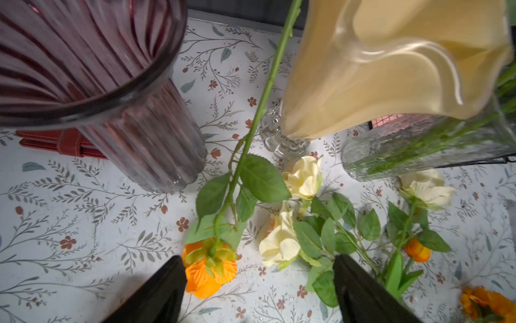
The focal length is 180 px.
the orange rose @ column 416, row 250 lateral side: right
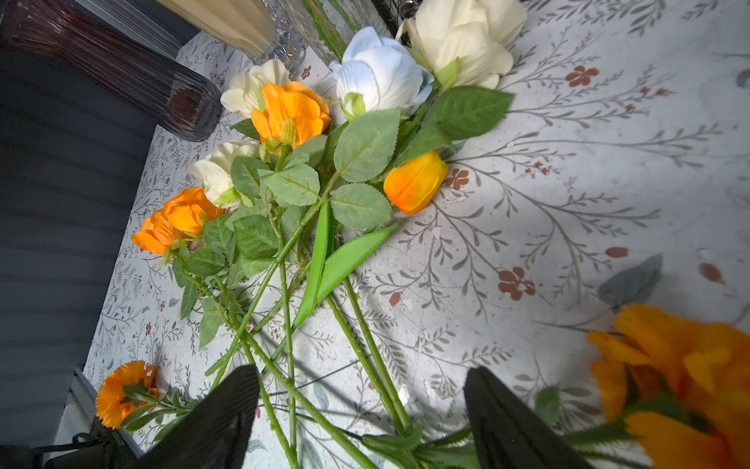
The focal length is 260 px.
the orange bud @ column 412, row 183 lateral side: right
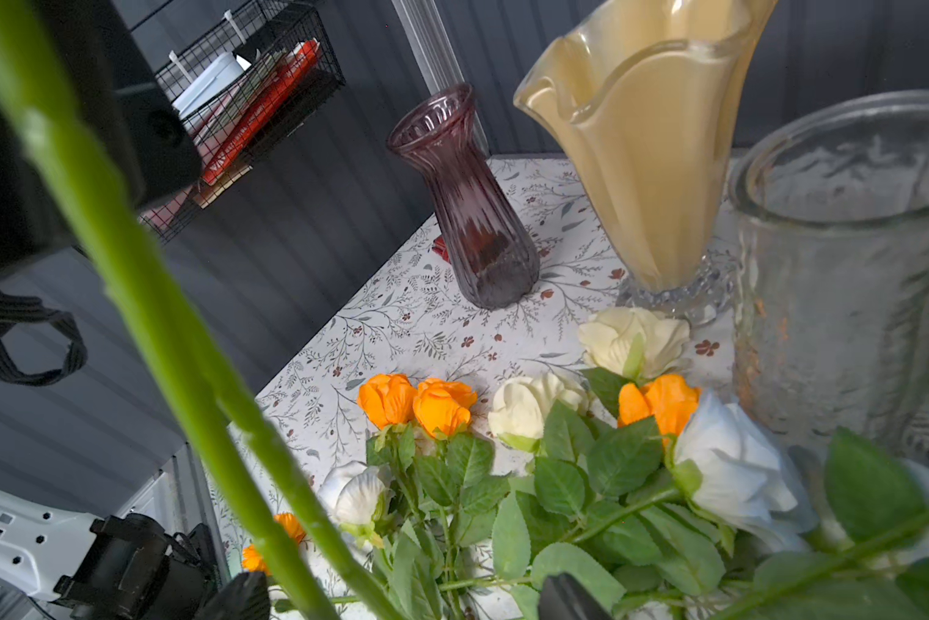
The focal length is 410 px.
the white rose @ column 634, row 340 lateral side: right
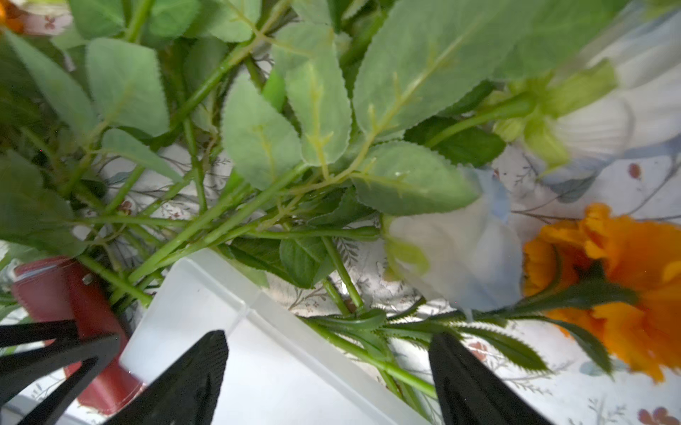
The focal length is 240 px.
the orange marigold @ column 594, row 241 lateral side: right
